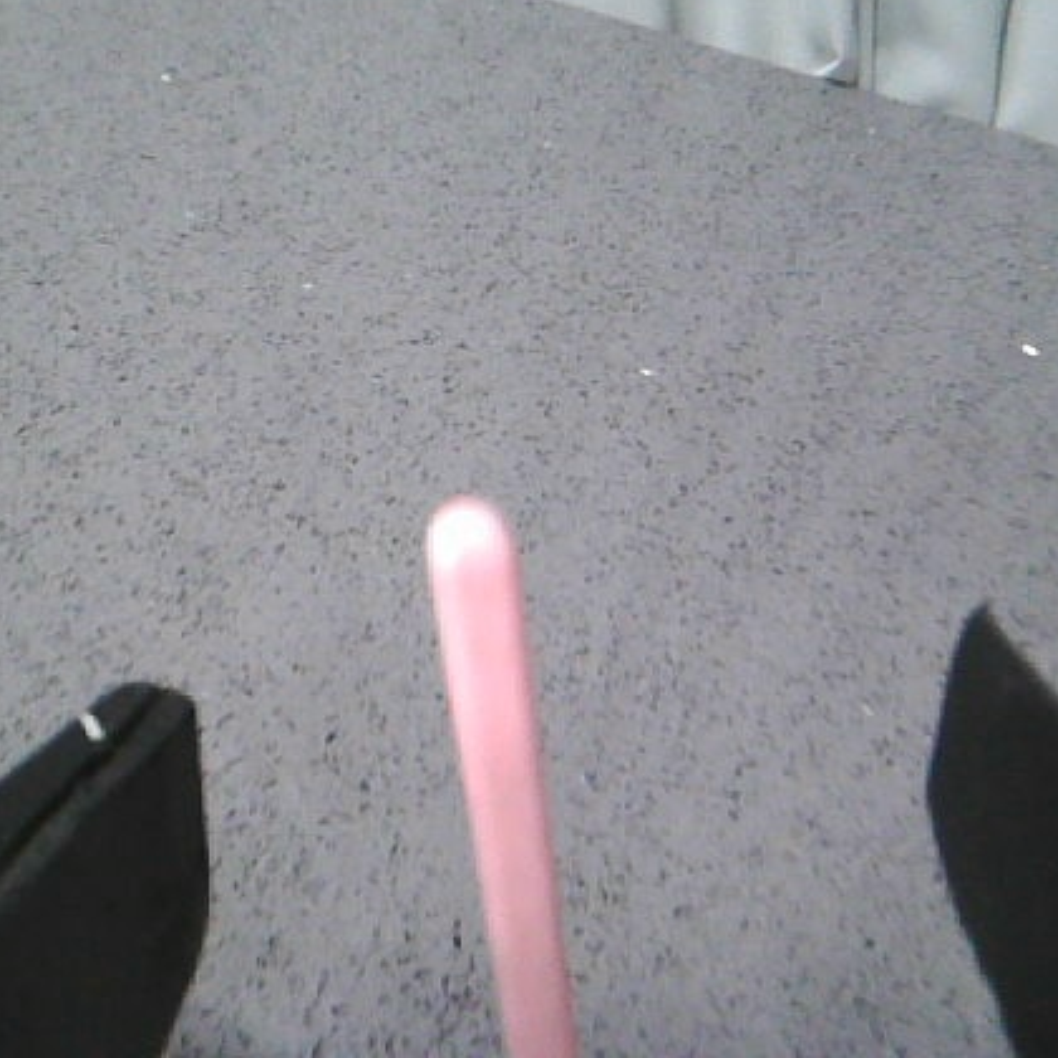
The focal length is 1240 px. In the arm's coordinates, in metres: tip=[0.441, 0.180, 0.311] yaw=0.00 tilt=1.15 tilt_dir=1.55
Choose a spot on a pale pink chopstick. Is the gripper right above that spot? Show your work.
Pale pink chopstick: at (494, 729)
Spot straight below the gripper: (567, 764)
Error right in the picture ≈ -0.007 m
Error up in the picture ≈ -0.001 m
Picture right, in the arm's axes = (cos(yaw), sin(yaw)) = (cos(0.00), sin(0.00)) = (1.000, 0.000)
Picture up, in the arm's axes = (-sin(yaw), cos(yaw)) = (0.000, 1.000)
Move = error right * picture right + error up * picture up = -0.007 * (1.000, 0.000) + (-0.001) * (0.000, 1.000) = (-0.007, -0.001) m
Target = tip + move = (0.441, 0.180) + (-0.007, -0.001) = (0.434, 0.179) m
Length of the move = sqrt((-0.007)^2 + (-0.001)^2) = 0.007 m
Lined up (within 0.02 m)? 0.007 < 0.02, so yes
